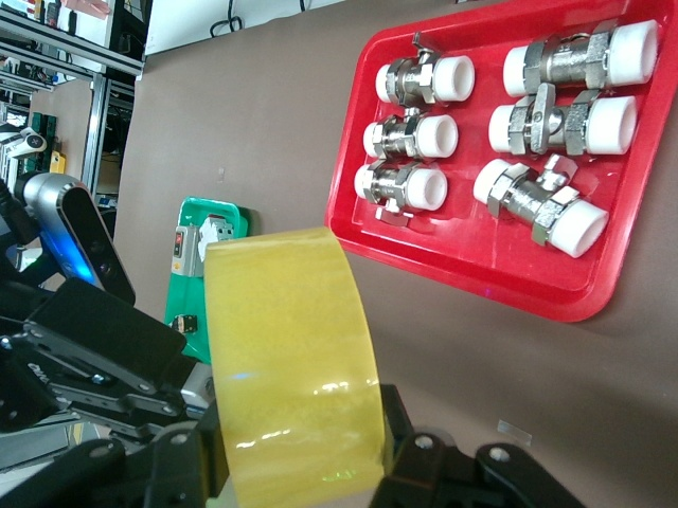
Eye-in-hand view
From this vantage point, how far off is the point at (513, 235) in cm?

37.3 cm

Kindly provide the distance between the point at (10, 293) and the point at (513, 235). [cm]

36.9 cm

So how far away from us is the point at (188, 445) in this picture in cm?

11.1 cm

I want the one farther from the camera, the point at (345, 320) or the point at (376, 178).

The point at (376, 178)

Tell me which of the point at (10, 293) and the point at (335, 432) sits nearer to the lens.

The point at (335, 432)

